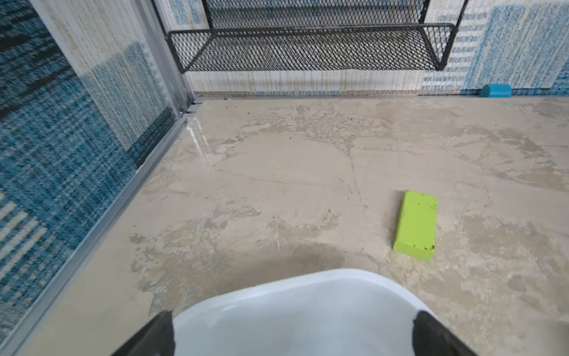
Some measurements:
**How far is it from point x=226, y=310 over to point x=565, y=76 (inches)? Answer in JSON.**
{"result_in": 21.9}

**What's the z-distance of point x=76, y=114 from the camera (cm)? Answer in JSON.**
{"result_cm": 30.3}

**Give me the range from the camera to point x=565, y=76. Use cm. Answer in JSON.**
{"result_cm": 35.9}

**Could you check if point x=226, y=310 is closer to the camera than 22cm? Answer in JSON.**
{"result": true}

